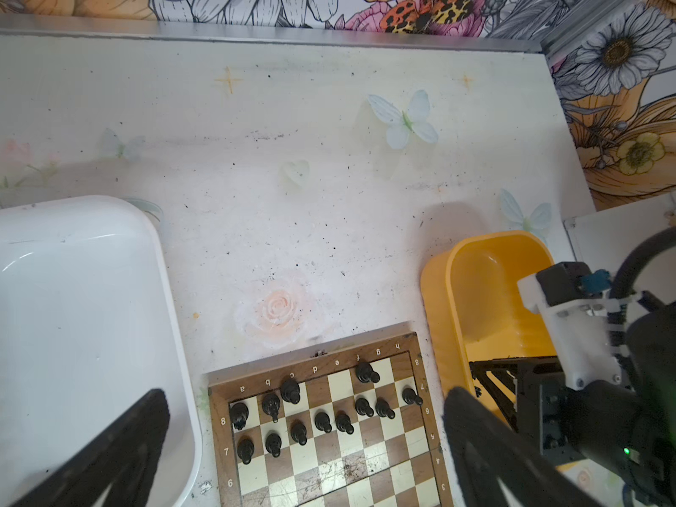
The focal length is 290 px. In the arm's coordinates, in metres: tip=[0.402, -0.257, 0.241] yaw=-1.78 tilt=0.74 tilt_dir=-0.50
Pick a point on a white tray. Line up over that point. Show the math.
White tray: at (46, 333)
Going straight down, the gripper lands at: (253, 346)
Gap right in the image ≈ -0.187 m
Gap up in the image ≈ 0.015 m
Image right, in the arm's axes = (cos(yaw), sin(yaw)) = (cos(-1.78), sin(-1.78)) = (-0.208, -0.978)
Image up, in the arm's axes = (-sin(yaw), cos(yaw)) = (0.978, -0.208)
Move = gap right × image right + gap up × image up = -0.187 × (-0.208, -0.978) + 0.015 × (0.978, -0.208) = (0.054, 0.180) m
Goal = tip + move = (0.402, -0.257) + (0.054, 0.180) = (0.456, -0.077) m
Length of the move = √(0.054² + 0.180²) = 0.188 m
Lined up before the move (within 0.02 m)? 0.188 ≥ 0.02, so no
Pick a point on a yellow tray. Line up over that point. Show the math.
Yellow tray: at (483, 326)
Going straight down, the gripper lands at: (253, 346)
Gap right in the image ≈ 0.303 m
Gap up in the image ≈ 0.014 m
Image right, in the arm's axes = (cos(yaw), sin(yaw)) = (cos(-1.78), sin(-1.78)) = (-0.208, -0.978)
Image up, in the arm's axes = (-sin(yaw), cos(yaw)) = (0.978, -0.208)
Move = gap right × image right + gap up × image up = 0.303 × (-0.208, -0.978) + 0.014 × (0.978, -0.208) = (-0.049, -0.299) m
Goal = tip + move = (0.402, -0.257) + (-0.049, -0.299) = (0.353, -0.556) m
Length of the move = √((-0.049)² + (-0.299)²) = 0.303 m
Lined up before the move (within 0.02 m)? 0.303 ≥ 0.02, so no
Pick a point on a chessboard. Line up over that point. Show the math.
Chessboard: at (328, 439)
Going straight down, the gripper lands at: (253, 346)
Gap right in the image ≈ 0.079 m
Gap up in the image ≈ -0.088 m
Image right, in the arm's axes = (cos(yaw), sin(yaw)) = (cos(-1.78), sin(-1.78)) = (-0.208, -0.978)
Image up, in the arm's axes = (-sin(yaw), cos(yaw)) = (0.978, -0.208)
Move = gap right × image right + gap up × image up = 0.079 × (-0.208, -0.978) + (-0.088) × (0.978, -0.208) = (-0.102, -0.059) m
Goal = tip + move = (0.402, -0.257) + (-0.102, -0.059) = (0.300, -0.316) m
Length of the move = √((-0.102)² + (-0.059)²) = 0.118 m
Lined up before the move (within 0.02 m)? 0.118 ≥ 0.02, so no
